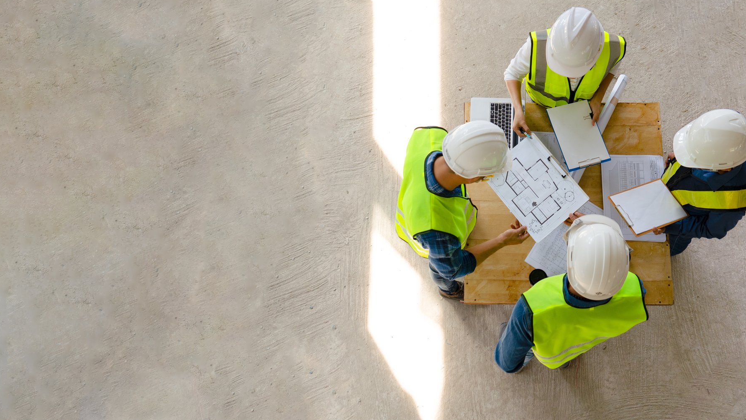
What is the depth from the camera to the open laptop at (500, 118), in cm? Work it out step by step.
Edges: (509, 98), (509, 148)
Actual size across the view ≈ 29.6 cm
Apparent size = 148 − 98 = 50 px
Focal length ≈ 480 px
Distance from the camera = focal length × actual size ÷ apparent size = 480 × 29.6 ÷ 50 = 284.2 cm
